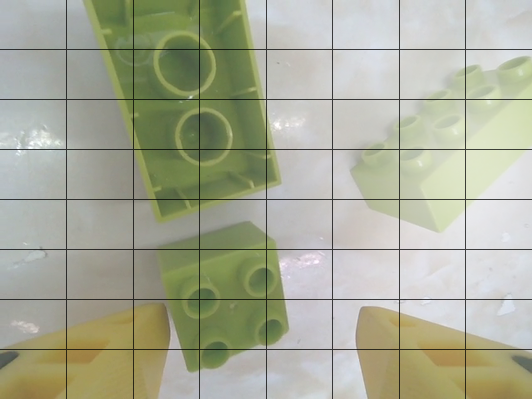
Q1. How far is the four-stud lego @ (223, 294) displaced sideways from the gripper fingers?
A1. 0.4 inches to the left.

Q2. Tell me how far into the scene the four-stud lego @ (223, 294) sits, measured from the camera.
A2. 3.4 inches.

